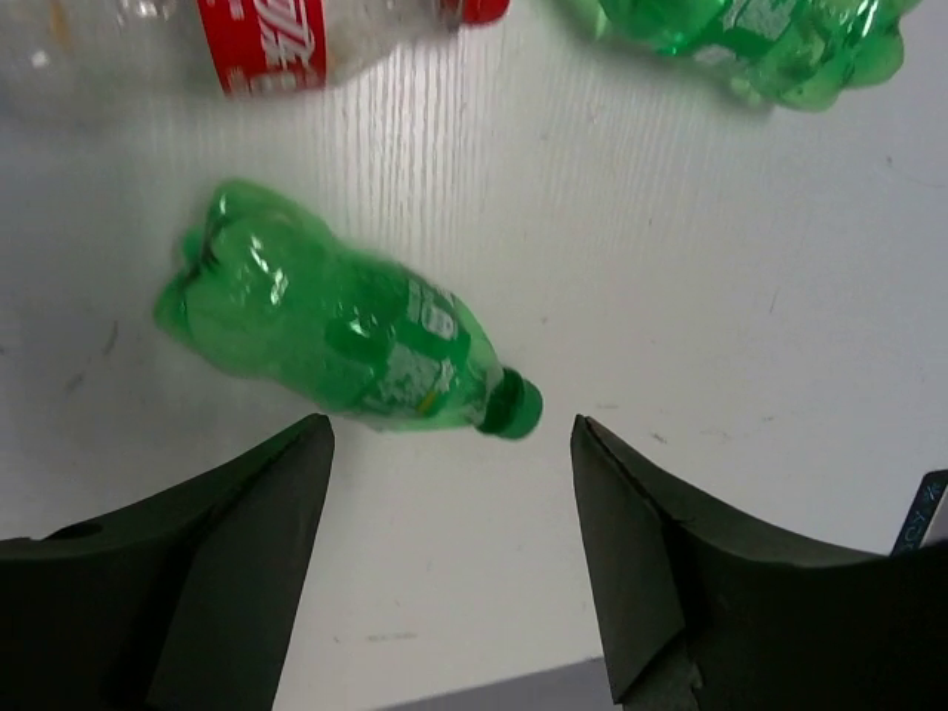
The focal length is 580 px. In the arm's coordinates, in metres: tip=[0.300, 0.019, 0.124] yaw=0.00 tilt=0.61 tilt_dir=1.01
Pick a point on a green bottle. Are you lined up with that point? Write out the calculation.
Green bottle: at (277, 302)
Where the gripper would land if it went straight down: (400, 355)
Gap right in the picture ≈ -0.037 m
Gap up in the picture ≈ 0.021 m
Picture right, in the arm's axes = (cos(yaw), sin(yaw)) = (cos(0.00), sin(0.00)) = (1.000, 0.000)
Picture up, in the arm's axes = (-sin(yaw), cos(yaw)) = (0.000, 1.000)
Move = gap right * picture right + gap up * picture up = -0.037 * (1.000, 0.000) + 0.021 * (0.000, 1.000) = (-0.037, 0.021) m
Target = tip + move = (0.300, 0.019) + (-0.037, 0.021) = (0.263, 0.040) m
Distance to move = sqrt((-0.037)^2 + 0.021^2) = 0.043 m
Lined up (within 0.02 m)? 0.043 >= 0.02, so no
